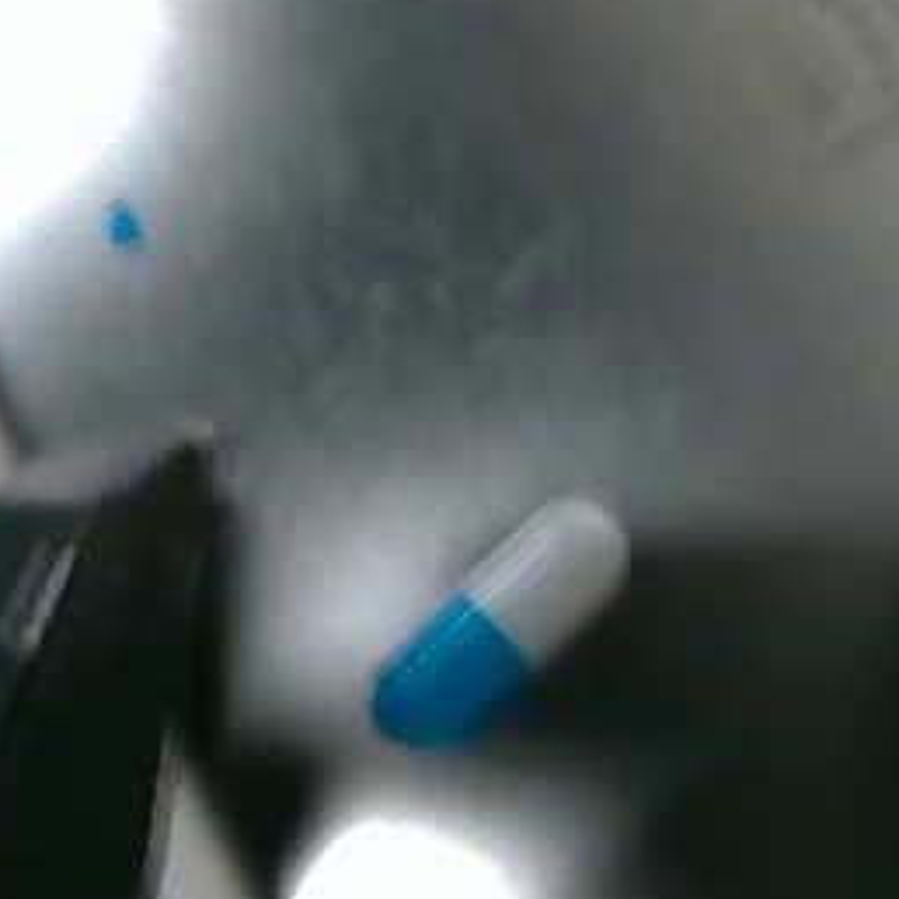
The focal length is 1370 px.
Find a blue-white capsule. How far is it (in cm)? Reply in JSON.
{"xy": [500, 621], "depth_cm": 10.0}
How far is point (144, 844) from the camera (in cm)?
8.7
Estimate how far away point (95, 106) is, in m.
0.116
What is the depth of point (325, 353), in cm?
10.8
